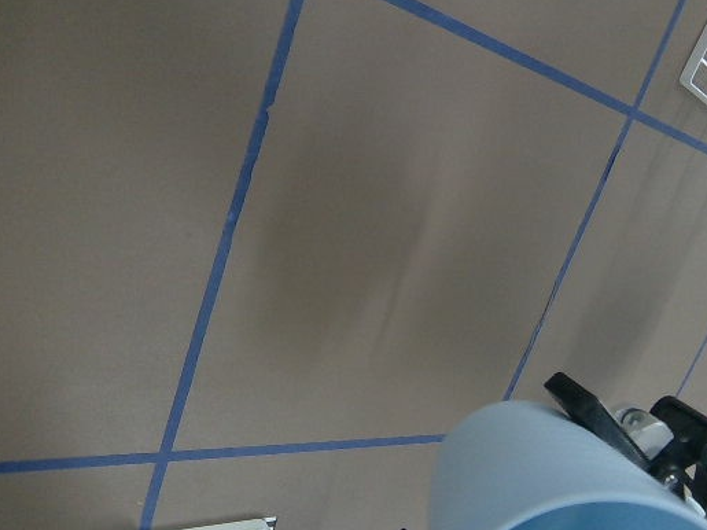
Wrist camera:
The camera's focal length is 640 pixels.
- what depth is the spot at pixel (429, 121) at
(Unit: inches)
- 20.8 inches
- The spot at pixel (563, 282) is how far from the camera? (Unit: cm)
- 70.4 centimetres
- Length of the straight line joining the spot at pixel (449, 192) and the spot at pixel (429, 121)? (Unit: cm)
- 7.2 centimetres
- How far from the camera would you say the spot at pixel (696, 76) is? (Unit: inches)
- 26.7 inches
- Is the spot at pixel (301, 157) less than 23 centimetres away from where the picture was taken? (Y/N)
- N
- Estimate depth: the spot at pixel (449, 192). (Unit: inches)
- 22.4 inches
